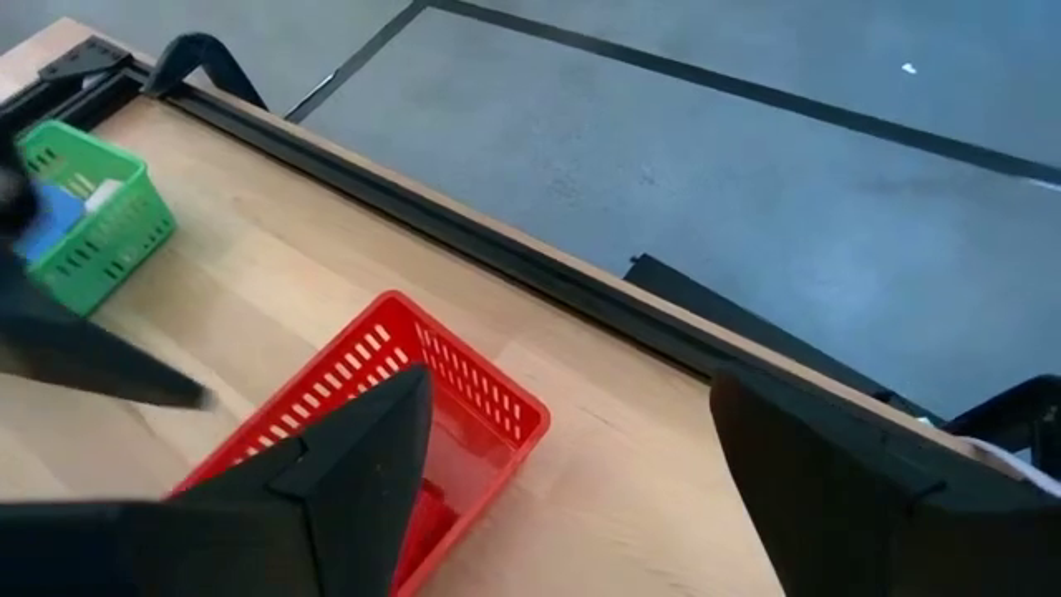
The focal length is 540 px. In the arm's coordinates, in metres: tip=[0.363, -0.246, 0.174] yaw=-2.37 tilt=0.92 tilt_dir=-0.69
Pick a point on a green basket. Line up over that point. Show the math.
Green basket: pixel (87, 266)
Spot straight below the gripper: (599, 528)
Error right in the picture ≈ -0.320 m
Error up in the picture ≈ 0.155 m
Picture right, in the arm's axes = (cos(yaw), sin(yaw)) = (cos(-2.37), sin(-2.37)) = (-0.717, -0.697)
Picture up, in the arm's axes = (-sin(yaw), cos(yaw)) = (0.697, -0.717)
Move = error right × picture right + error up × picture up = -0.320 × (-0.717, -0.697) + 0.155 × (0.697, -0.717) = (0.337, 0.112) m
Target = tip + move = (0.363, -0.246) + (0.337, 0.112) = (0.700, -0.134) m
Length of the move = √(0.337² + 0.112²) = 0.355 m
Lined up before the move (within 0.02 m)? 0.355 ≥ 0.02, so no
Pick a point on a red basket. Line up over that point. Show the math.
Red basket: pixel (491, 420)
Spot straight below the gripper: (599, 528)
Error right in the picture ≈ -0.054 m
Error up in the picture ≈ 0.054 m
Picture right, in the arm's axes = (cos(yaw), sin(yaw)) = (cos(-2.37), sin(-2.37)) = (-0.717, -0.697)
Picture up, in the arm's axes = (-sin(yaw), cos(yaw)) = (0.697, -0.717)
Move = error right × picture right + error up × picture up = -0.054 × (-0.717, -0.697) + 0.054 × (0.697, -0.717) = (0.076, -0.001) m
Target = tip + move = (0.363, -0.246) + (0.076, -0.001) = (0.439, -0.247) m
Length of the move = √(0.076² + (-0.001)²) = 0.076 m
Lined up before the move (within 0.02 m)? 0.076 ≥ 0.02, so no
